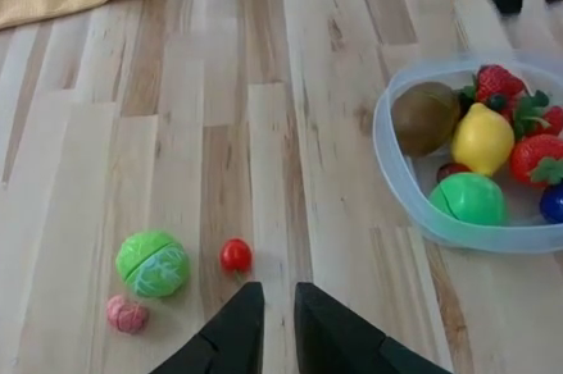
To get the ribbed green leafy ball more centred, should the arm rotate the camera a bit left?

yes

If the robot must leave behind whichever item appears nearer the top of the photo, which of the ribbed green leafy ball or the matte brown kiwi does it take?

the ribbed green leafy ball

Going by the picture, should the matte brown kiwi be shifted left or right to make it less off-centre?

left

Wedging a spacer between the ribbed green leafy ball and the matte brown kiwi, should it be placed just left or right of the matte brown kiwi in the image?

left

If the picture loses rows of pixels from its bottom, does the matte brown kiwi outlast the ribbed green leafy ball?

yes

